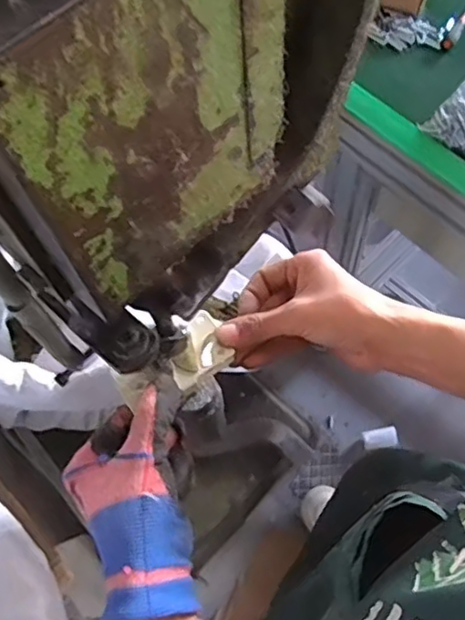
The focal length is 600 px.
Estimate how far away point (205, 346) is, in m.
0.408
